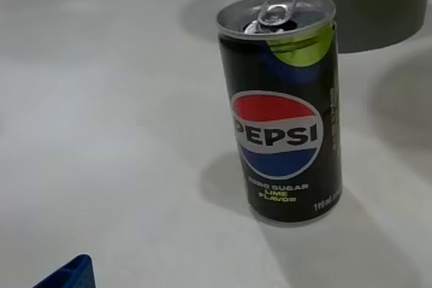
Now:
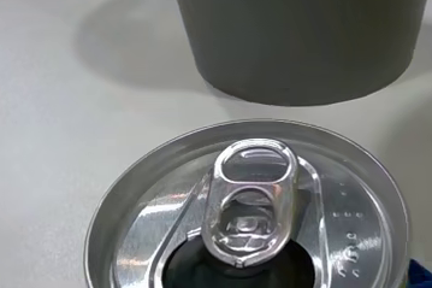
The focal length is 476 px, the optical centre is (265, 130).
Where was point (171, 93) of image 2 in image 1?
hidden
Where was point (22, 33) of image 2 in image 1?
[140, 14]
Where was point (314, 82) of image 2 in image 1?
[341, 35]
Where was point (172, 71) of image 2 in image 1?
hidden
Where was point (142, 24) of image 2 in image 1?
hidden
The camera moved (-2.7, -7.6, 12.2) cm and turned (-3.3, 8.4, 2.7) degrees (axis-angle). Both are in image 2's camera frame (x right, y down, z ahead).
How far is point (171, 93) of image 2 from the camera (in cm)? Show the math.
In image 1: hidden, so can't triangulate
Estimated depth: about 30.6 cm
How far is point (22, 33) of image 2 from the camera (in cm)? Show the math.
In image 1: (140, 14)
Lens distortion: small
Without the rotation = (140, 14) rotated by (3.3, -8.4, -2.7) degrees = (53, -14)
Parallax in y = -14 - 33 = -47 px
Pixels from centre = -14 - 130 = -144 px
Depth = (focal length * move down - pixels from centre * move ahead) / parallax = (476 * (-7.6) - (-144) * 12.2) / (-47) = (-3617.6 - (-1756.8)) / (-47) = -1860.8 / (-47) = 39.6 cm
